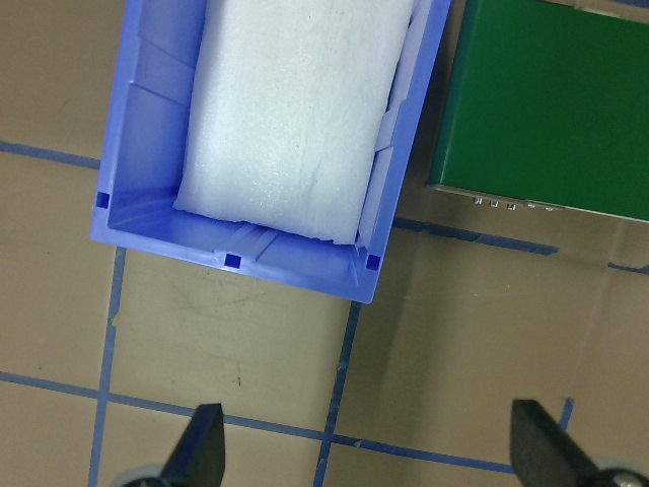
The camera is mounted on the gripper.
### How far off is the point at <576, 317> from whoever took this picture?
47.2 cm

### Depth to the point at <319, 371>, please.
48.4 cm

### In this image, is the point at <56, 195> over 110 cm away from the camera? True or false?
False

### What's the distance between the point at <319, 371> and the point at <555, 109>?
32.3 cm

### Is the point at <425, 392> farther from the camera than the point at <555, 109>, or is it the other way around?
The point at <425, 392>

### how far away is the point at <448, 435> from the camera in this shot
49.5 cm

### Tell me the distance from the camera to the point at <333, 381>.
48.6 cm

